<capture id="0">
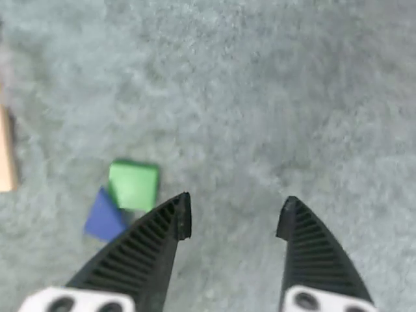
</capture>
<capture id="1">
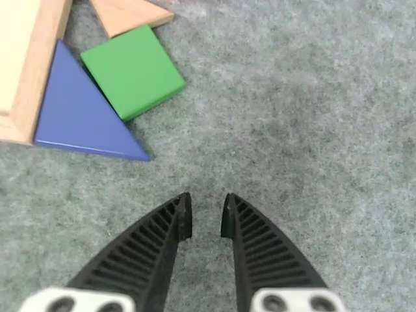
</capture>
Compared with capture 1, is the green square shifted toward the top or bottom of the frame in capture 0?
bottom
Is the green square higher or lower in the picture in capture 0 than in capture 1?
lower
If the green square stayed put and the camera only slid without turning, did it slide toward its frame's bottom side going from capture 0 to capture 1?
yes
